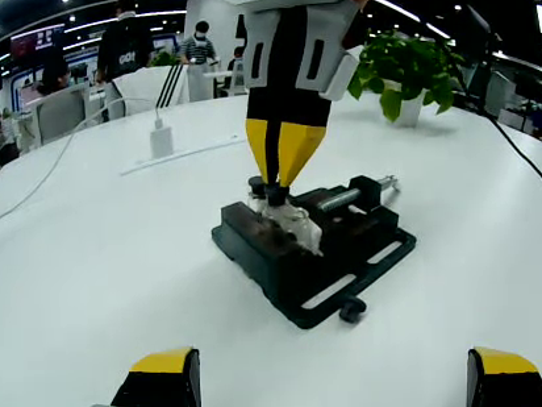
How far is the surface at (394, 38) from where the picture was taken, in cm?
I'd estimate 64.2 centimeters.
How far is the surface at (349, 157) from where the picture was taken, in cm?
I'd estimate 46.0 centimeters.
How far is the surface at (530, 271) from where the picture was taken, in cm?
I'd estimate 19.3 centimeters.
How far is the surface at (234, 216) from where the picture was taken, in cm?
I'd estimate 21.5 centimeters.
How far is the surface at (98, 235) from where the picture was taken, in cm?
I'd estimate 27.2 centimeters.
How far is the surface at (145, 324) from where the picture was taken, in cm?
I'd estimate 17.3 centimeters.
